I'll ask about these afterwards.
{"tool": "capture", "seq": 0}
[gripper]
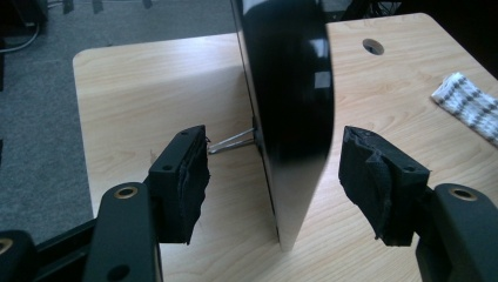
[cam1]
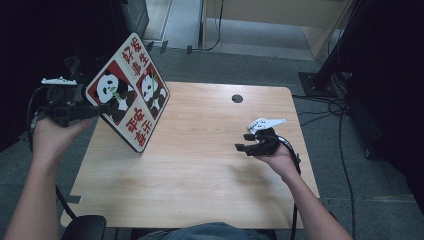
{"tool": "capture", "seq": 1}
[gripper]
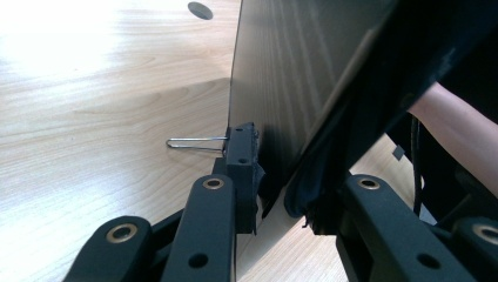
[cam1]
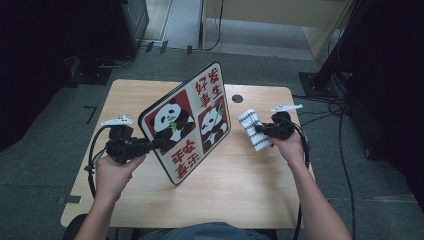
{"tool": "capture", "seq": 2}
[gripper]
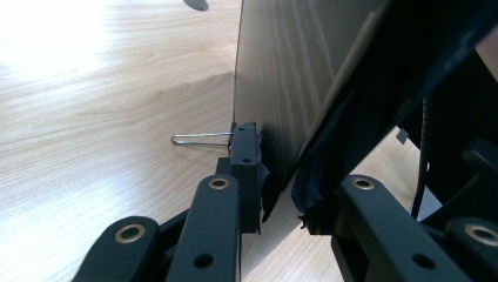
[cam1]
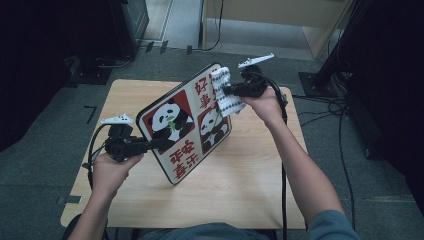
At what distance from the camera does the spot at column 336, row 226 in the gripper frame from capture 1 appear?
8.2 cm.

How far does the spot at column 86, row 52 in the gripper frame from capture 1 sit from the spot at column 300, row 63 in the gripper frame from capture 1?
33.5 cm.

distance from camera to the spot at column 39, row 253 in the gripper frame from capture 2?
19.6 cm.

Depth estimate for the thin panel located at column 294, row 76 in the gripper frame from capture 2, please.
7.3 cm.

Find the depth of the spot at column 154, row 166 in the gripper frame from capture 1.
27.6 cm.

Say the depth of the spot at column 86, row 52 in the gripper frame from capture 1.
31.2 cm.

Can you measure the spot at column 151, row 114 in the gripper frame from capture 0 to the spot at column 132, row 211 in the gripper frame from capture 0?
31.4 cm.

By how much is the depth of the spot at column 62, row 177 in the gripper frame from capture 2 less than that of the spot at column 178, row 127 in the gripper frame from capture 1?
8.8 cm.

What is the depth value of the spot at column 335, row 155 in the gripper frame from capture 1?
6.1 cm.

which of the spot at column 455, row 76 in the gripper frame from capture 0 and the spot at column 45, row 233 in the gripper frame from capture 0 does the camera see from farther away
The spot at column 45, row 233 in the gripper frame from capture 0.

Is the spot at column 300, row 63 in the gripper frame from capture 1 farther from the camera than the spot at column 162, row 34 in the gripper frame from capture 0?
No.

